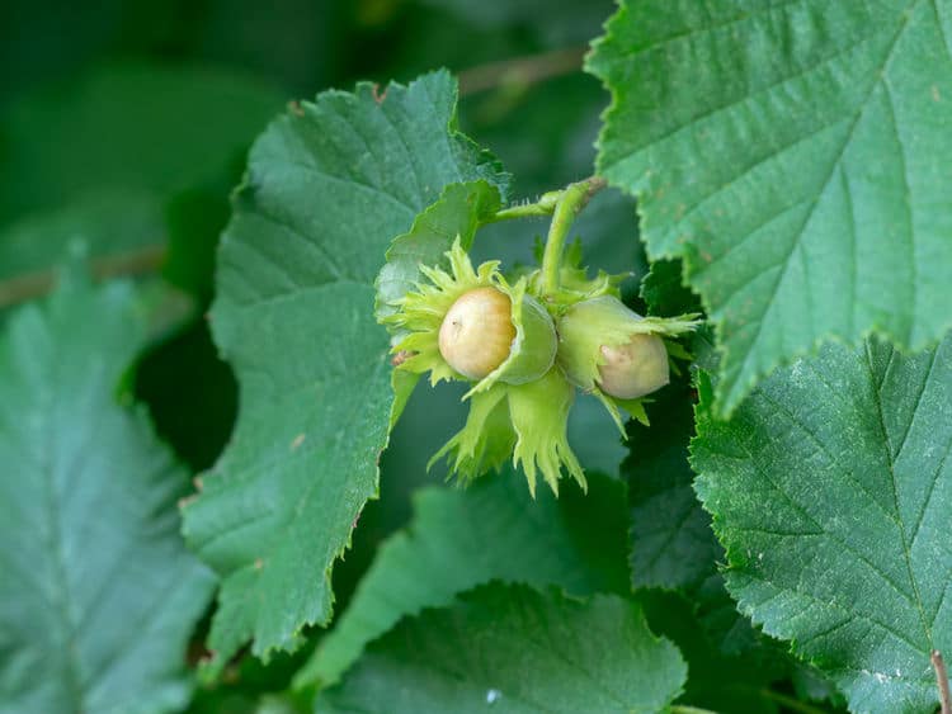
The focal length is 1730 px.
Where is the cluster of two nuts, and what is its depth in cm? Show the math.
Pixel: (574, 345)
Edge pixels: (442, 325), (665, 360)
Span in the image = √((665 − 442)² + (360 − 325)²) = 226 px
Physical span ≈ 3.8 cm
Distance from the camera = focal length × physical span / span in the image = 1730 × 3.8 / 226 = 29.1 cm
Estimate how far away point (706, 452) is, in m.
0.288
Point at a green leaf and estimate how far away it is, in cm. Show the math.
Pixel: (312, 341)
Edge pixels: (216, 666), (373, 88)
Span in the image = √((373 − 216)² + (666 − 88)²) = 599 px
Physical span ≈ 11.8 cm
Distance from the camera = focal length × physical span / span in the image = 1730 × 11.8 / 599 = 34.1 cm
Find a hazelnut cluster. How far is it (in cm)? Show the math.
Pixel: (528, 359)
Edge pixels: (381, 318), (668, 379)
Span in the image = √((668 − 381)² + (379 − 318)²) = 293 px
Physical span ≈ 4.9 cm
Distance from the camera = focal length × physical span / span in the image = 1730 × 4.9 / 293 = 28.9 cm
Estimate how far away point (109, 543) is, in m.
0.461
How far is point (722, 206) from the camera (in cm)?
26.7
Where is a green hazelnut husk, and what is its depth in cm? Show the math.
Pixel: (612, 349)
Edge pixels: (560, 318), (668, 381)
Span in the image = √((668 − 560)² + (381 − 318)²) = 125 px
Physical span ≈ 2.1 cm
Distance from the camera = focal length × physical span / span in the image = 1730 × 2.1 / 125 = 29.1 cm
